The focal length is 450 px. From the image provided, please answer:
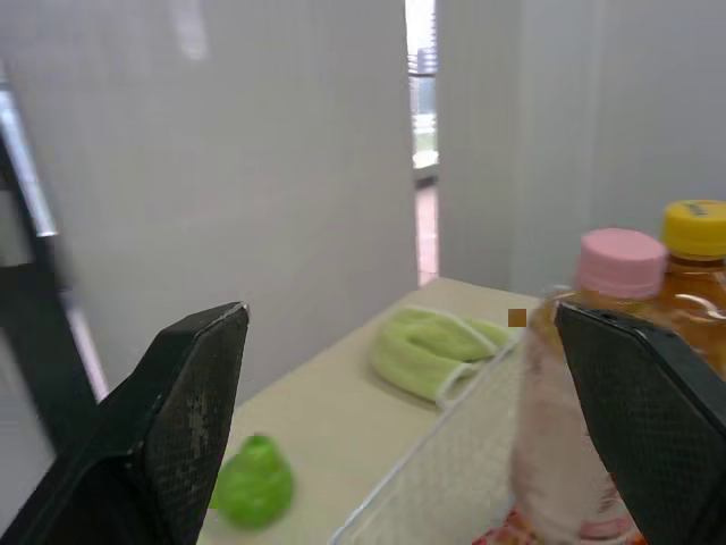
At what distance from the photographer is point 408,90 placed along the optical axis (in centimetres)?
80.6

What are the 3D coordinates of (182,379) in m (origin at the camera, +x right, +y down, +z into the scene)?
(-0.027, 0.015, 0.065)

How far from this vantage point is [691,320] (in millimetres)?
154

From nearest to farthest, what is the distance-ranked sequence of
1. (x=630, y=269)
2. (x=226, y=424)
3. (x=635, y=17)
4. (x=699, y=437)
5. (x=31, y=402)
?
(x=699, y=437)
(x=226, y=424)
(x=630, y=269)
(x=31, y=402)
(x=635, y=17)

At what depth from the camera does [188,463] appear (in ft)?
0.219

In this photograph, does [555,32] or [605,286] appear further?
[555,32]

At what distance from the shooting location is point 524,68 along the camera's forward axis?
32.05 inches

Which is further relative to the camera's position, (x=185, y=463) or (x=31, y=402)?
(x=31, y=402)

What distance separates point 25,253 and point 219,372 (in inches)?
17.73

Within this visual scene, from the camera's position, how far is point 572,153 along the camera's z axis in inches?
32.51

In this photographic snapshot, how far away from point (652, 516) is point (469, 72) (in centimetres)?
91.1

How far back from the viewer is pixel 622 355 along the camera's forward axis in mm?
77

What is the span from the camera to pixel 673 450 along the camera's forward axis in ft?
0.212

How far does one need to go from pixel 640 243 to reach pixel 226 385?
12.9 cm

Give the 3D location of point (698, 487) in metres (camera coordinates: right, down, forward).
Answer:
(0.046, 0.029, 0.061)

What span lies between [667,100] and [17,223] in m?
0.956

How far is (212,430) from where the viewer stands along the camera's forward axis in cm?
7.6

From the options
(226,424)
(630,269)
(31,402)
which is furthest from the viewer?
(31,402)

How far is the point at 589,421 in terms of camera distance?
90mm

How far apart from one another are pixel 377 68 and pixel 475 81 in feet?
0.722

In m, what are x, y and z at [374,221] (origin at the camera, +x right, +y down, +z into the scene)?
(0.019, -0.097, 0.819)

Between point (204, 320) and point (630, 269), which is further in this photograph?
point (630, 269)
